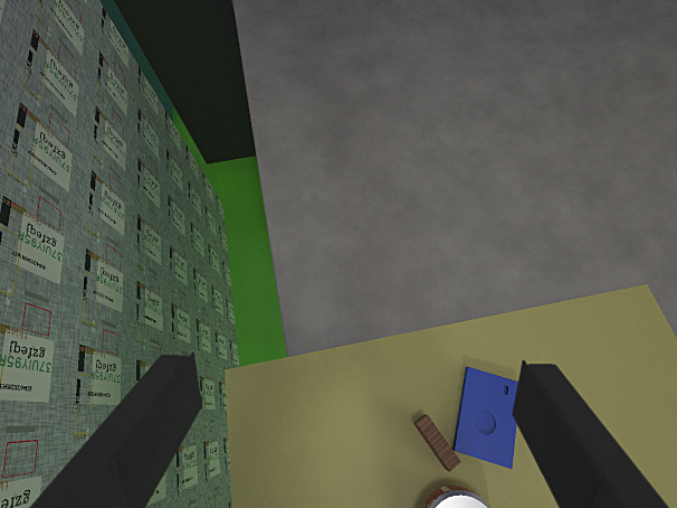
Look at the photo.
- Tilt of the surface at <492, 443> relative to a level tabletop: 0°
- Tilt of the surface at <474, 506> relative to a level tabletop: 1°
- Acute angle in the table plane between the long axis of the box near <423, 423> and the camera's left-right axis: 56°
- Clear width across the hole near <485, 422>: 2.6 cm
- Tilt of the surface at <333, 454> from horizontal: 0°
